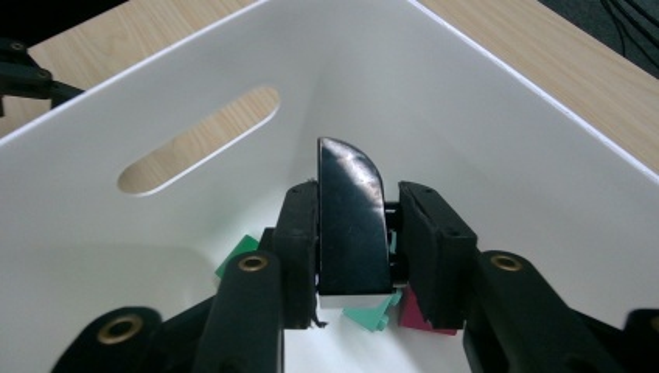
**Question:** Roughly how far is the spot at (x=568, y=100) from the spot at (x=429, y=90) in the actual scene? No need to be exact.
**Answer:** 8 in

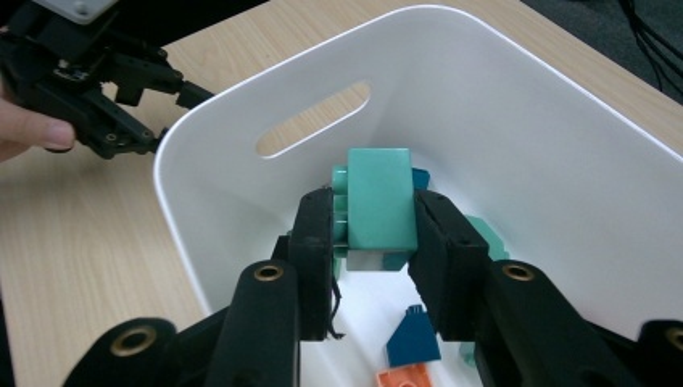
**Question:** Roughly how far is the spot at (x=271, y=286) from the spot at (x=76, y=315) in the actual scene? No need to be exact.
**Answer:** 11 in

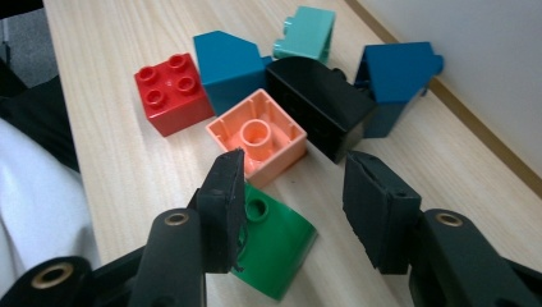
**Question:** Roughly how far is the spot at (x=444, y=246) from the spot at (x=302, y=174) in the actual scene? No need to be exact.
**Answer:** 3 in

